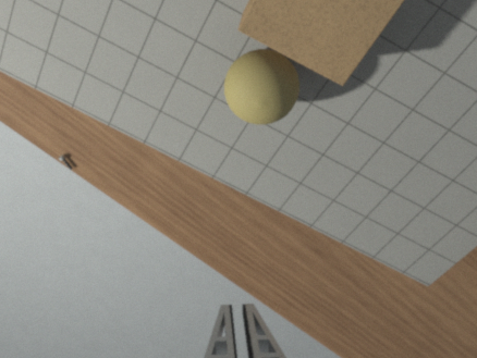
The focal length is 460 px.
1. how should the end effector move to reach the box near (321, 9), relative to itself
right: 3.0 inches, up: 4.4 inches, forward: 8.1 inches
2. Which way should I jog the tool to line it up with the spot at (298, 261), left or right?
right
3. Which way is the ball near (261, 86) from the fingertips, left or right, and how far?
right: 1.4 inches
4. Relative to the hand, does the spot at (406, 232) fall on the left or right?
right
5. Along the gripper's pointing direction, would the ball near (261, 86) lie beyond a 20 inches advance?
nope
